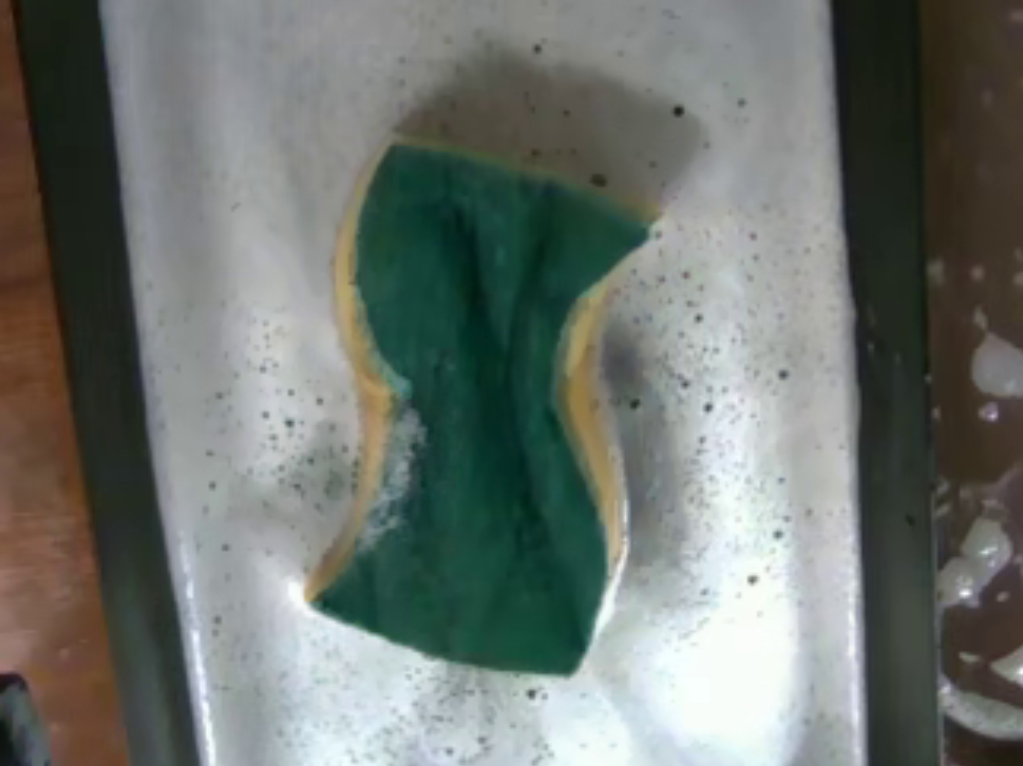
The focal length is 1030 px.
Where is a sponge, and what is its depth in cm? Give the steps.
Location: (482, 248)
Edge pixels: (457, 659), (500, 161)
Span in pixels = √((500 − 457)² + (659 − 161)²) = 500 px
Physical span ≈ 11.8 cm
Distance = focal length × physical span / span in pixels = 1030 × 11.8 / 500 = 24.3 cm
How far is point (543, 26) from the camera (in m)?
0.252
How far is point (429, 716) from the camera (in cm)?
26.8
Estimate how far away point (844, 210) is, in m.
0.264
